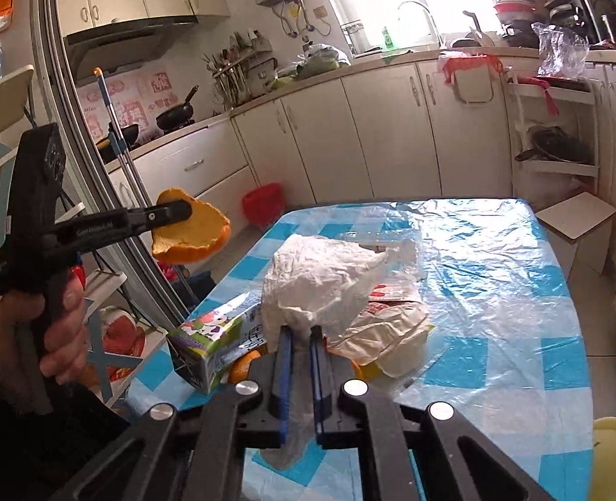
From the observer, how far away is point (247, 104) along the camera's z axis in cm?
144.7

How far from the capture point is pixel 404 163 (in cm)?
125.0

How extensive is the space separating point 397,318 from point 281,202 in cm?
146.2

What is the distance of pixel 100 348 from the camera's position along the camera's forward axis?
0.390 metres

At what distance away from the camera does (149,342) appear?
0.518 metres

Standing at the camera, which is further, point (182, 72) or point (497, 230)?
point (182, 72)

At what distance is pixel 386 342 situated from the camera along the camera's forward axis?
0.223 metres

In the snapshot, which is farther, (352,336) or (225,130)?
(225,130)

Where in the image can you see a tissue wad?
[324,277]

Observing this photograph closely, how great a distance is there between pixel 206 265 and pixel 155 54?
165.3 cm

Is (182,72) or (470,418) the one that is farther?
(182,72)

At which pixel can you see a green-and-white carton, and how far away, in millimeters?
(211, 344), 191 millimeters

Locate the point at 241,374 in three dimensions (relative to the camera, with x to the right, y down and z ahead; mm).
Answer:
(-57, 105, 213)

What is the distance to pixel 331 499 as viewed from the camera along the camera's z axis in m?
0.133

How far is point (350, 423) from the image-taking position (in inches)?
2.64

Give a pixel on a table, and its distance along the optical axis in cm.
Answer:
[502, 281], 25.7 cm

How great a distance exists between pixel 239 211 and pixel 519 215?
4.971ft

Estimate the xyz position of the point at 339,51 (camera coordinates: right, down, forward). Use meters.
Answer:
(0.167, -1.030, 1.141)

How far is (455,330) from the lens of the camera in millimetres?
234

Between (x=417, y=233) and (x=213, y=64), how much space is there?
2207 millimetres
